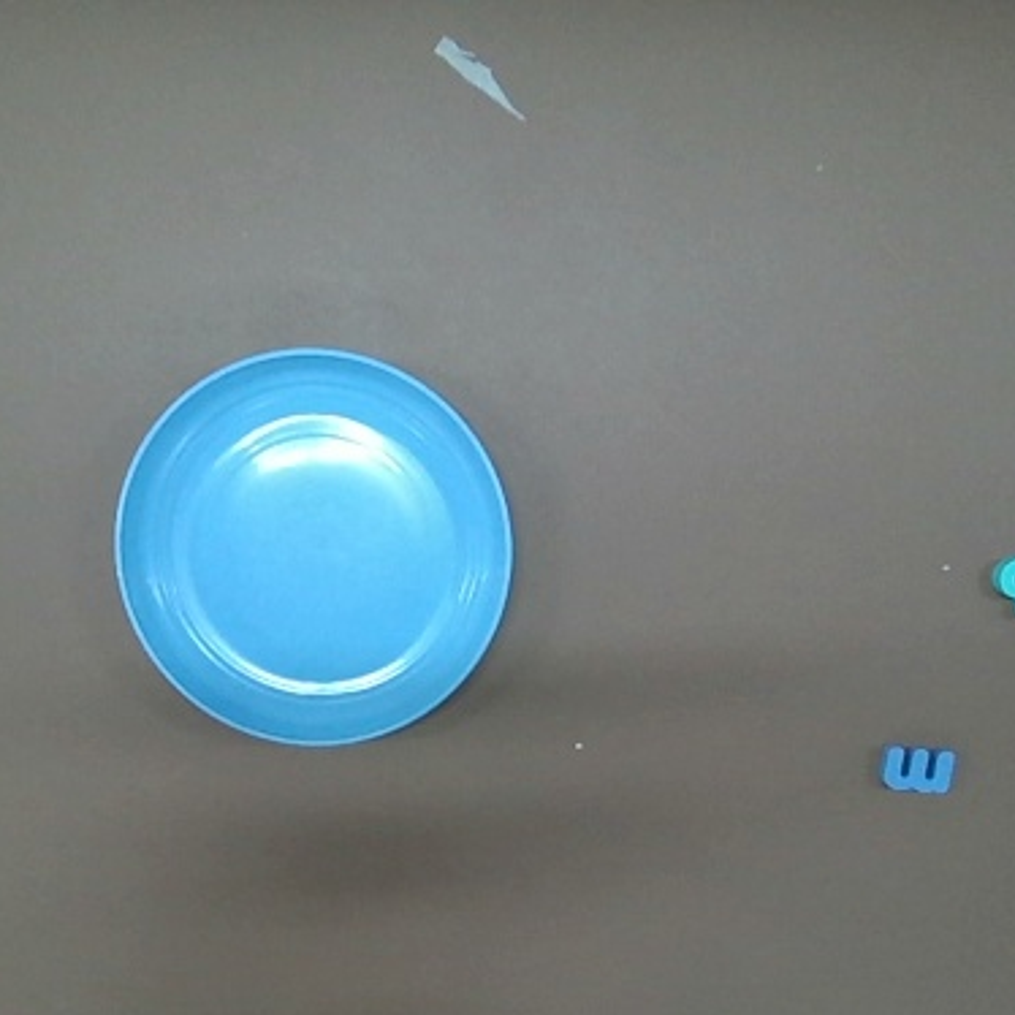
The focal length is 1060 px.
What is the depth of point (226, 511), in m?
0.538
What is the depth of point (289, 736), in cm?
54.4
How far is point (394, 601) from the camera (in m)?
0.546
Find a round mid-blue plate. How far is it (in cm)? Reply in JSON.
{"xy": [313, 522], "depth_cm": 54.0}
